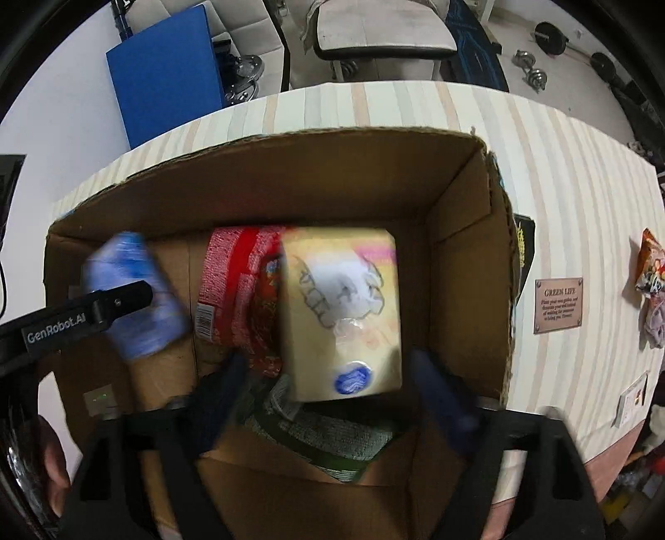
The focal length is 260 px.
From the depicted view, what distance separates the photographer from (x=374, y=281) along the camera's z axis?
0.139 m

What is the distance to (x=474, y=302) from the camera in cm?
10.5

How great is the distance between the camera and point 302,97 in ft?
0.651

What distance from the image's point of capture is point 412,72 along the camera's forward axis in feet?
2.832

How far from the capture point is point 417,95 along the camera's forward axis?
182 millimetres

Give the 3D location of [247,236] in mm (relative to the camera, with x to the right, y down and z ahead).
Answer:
(-59, -31, 170)

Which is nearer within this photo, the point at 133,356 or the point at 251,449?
the point at 133,356

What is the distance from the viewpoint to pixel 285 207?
6.31 inches

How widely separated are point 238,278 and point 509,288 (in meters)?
0.156

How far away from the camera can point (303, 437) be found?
0.145 m

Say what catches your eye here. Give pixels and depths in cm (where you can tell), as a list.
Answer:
- pale yellow pack [344,312]: 14.0 cm
- table [560,175]
- brown cardboard box [457,199]: 11.2 cm
- red crinkled packet [233,290]: 16.8 cm

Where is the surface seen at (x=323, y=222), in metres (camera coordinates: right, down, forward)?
(-0.006, -0.043, 0.186)

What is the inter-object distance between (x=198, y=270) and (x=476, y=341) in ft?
0.706

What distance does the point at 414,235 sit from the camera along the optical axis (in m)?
0.180

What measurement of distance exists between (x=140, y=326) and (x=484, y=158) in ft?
0.815

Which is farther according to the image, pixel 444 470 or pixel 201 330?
pixel 201 330

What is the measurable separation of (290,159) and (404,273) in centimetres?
11.7

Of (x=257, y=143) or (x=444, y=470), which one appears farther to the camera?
(x=444, y=470)
